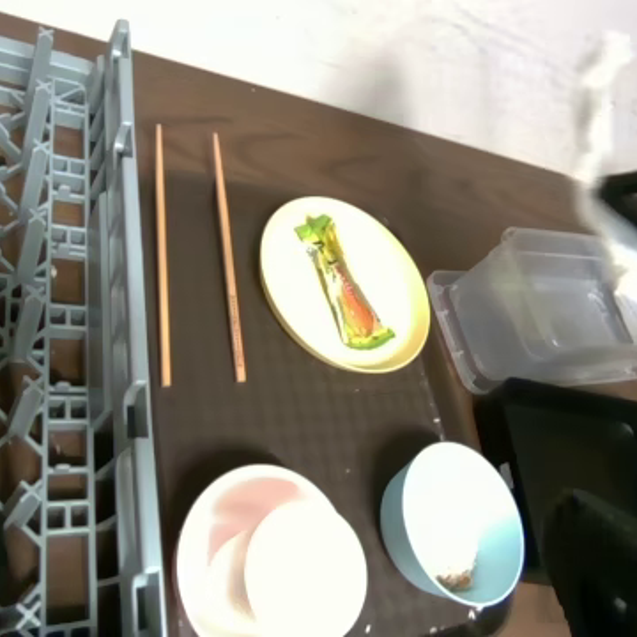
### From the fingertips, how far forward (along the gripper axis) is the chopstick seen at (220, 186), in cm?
About 44.3 cm, forward only.

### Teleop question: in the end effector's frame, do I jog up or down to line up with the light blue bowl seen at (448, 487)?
Shift down.

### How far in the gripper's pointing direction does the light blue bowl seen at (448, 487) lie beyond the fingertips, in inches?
11.8 in along the approach axis.

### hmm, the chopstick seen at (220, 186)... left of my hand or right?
Left!

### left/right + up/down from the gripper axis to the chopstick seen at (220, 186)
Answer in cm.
Go 4.2 cm left and 4.7 cm down.

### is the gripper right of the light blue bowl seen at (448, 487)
No

